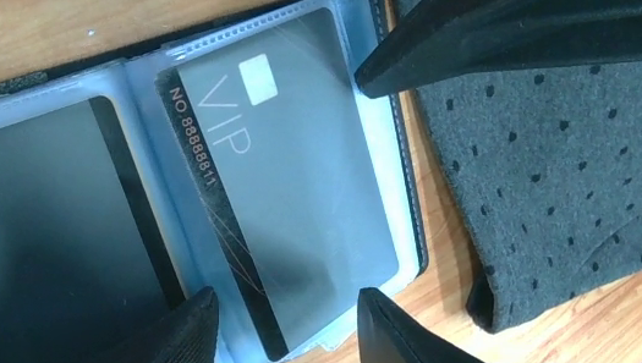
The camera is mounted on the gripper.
### Any idea how far the surface at 528,161 is from the surface at 115,264? (Unit: inches)
6.6

### What is the distance between the camera and the surface at 346,82? (Unit: inches)
6.0

### Depth difference? the surface at 316,252 vs. the surface at 31,102. (Unit: inches)
1.5

